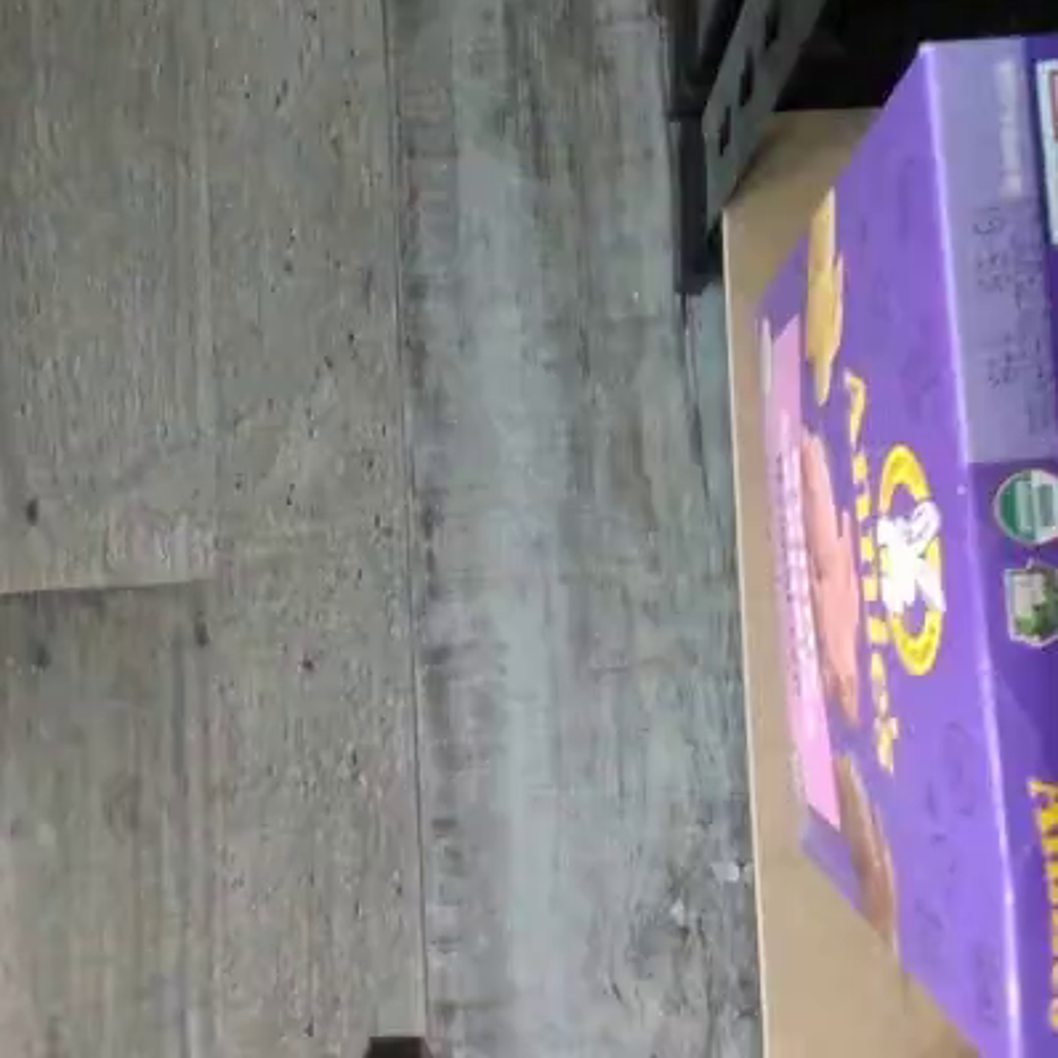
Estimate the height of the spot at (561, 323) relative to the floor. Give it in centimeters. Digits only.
0.0
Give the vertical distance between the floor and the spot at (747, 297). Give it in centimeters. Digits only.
7.3
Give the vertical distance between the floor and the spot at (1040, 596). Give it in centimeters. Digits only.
27.3
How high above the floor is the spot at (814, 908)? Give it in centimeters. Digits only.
6.8
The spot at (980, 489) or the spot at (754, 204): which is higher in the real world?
spot at (980, 489)
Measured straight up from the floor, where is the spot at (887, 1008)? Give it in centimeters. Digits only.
7.0
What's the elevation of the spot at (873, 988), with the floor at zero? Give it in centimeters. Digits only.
6.9
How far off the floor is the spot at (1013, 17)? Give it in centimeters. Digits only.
12.4
